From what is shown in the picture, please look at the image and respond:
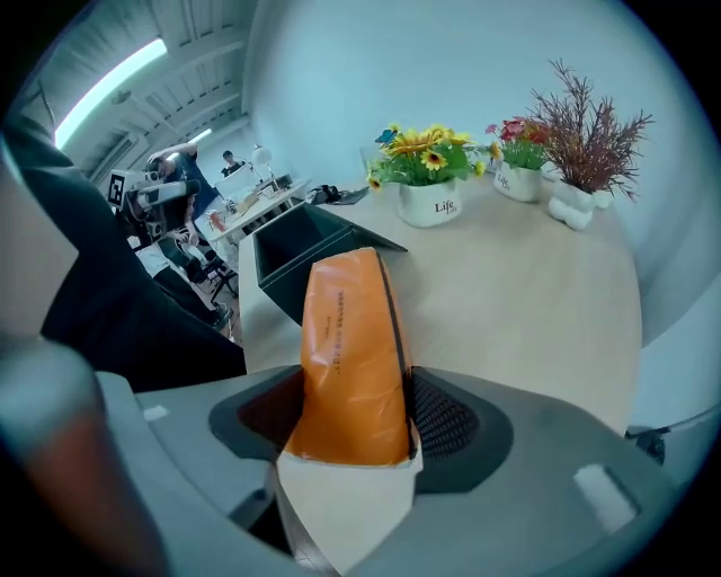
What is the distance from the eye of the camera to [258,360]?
0.715 feet

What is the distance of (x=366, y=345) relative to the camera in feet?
0.274

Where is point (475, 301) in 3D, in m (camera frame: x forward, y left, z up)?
(0.177, -0.139, -0.019)

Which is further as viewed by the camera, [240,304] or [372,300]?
[240,304]

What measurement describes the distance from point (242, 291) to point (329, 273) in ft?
1.149

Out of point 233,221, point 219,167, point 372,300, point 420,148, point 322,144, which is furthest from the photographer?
point 219,167

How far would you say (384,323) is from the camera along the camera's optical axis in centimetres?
9.2

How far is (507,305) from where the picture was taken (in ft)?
0.519

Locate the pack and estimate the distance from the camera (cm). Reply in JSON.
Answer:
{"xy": [352, 362], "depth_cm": 7.8}

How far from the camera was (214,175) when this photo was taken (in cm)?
263.1

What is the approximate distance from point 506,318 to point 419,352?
0.106m

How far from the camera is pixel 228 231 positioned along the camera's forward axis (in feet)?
3.005

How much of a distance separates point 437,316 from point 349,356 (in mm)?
141

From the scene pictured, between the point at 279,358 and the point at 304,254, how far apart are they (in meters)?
0.147

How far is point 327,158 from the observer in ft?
5.008

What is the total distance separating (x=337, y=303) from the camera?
0.099 m

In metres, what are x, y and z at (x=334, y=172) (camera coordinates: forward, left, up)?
(1.618, 0.260, 1.208)

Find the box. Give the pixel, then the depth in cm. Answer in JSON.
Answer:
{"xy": [295, 242], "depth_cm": 33.6}

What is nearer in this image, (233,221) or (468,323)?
(468,323)
